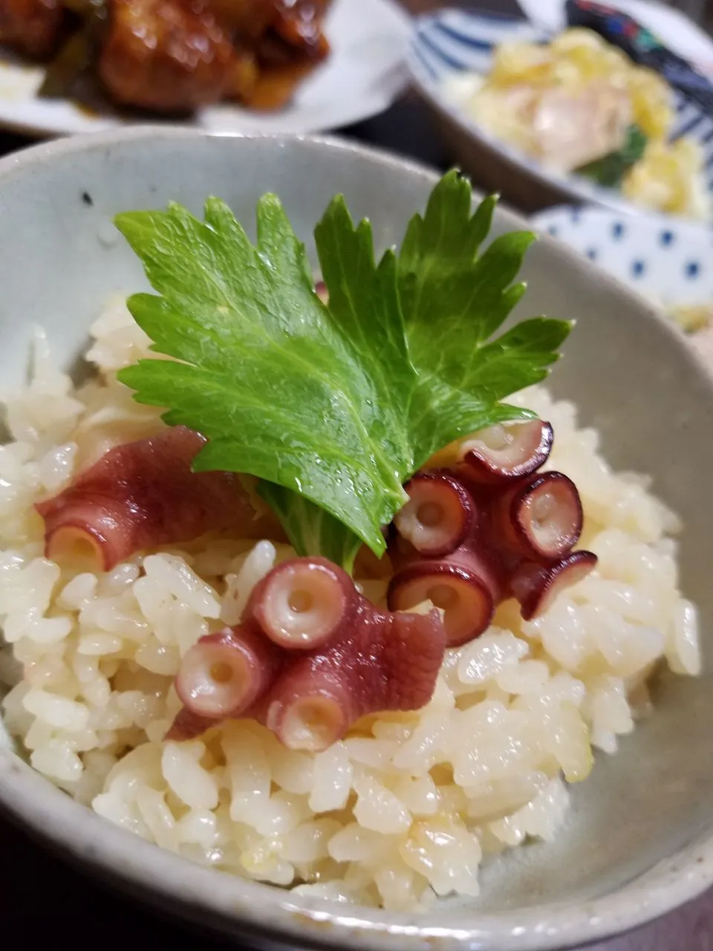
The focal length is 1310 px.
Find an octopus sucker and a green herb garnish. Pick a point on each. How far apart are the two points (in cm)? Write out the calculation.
Octopus sucker: at (508, 451), depth ≈ 17.8 cm
Green herb garnish: at (333, 355), depth ≈ 17.9 cm
Offset across the image ≈ 2.7 cm
Depth offset = 17.9 - 17.8 = 0.1 cm
Total distance = sqrt(offset across the image^2 + depth offset^2) = sqrt(2.7^2 + 0.1^2) = 2.7 cm
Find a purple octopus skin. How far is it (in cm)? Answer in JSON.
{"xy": [318, 663], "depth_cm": 15.6}
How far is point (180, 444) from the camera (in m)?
0.174
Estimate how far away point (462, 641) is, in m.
0.172
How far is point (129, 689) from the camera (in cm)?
17.0
